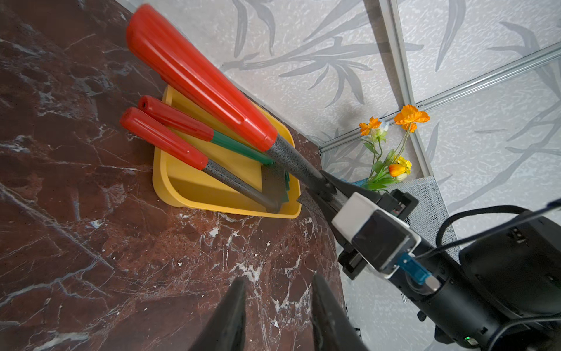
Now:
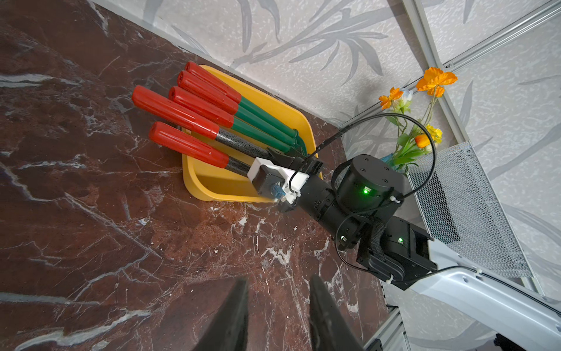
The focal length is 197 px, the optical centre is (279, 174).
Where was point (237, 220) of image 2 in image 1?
[208, 230]
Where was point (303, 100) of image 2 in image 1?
[288, 114]
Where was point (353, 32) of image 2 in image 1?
[342, 60]
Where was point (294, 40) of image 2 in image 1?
[286, 56]
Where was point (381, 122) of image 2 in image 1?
[358, 147]
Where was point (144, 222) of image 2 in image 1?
[97, 224]
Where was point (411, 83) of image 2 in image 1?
[387, 115]
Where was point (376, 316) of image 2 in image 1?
hidden
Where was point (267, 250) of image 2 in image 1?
[237, 265]
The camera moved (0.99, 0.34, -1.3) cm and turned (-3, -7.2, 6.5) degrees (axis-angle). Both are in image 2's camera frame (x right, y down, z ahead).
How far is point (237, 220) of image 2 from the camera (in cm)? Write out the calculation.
Same point in image 1: (208, 230)
Lens distortion: small
With the camera's turn undone = (208, 230) rotated by (3, 7.2, -6.5) degrees = (241, 223)
Parallax in x = 241 - 237 = 4 px, too small to triangulate
Estimated depth ≈ 40.1 cm
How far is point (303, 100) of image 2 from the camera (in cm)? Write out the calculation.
Same point in image 1: (288, 114)
Lens distortion: small
With the camera's turn undone = (288, 114) rotated by (3, 7.2, -6.5) degrees = (306, 100)
Parallax in x = 306 - 303 = 3 px, too small to triangulate
Estimated depth ≈ 75.2 cm
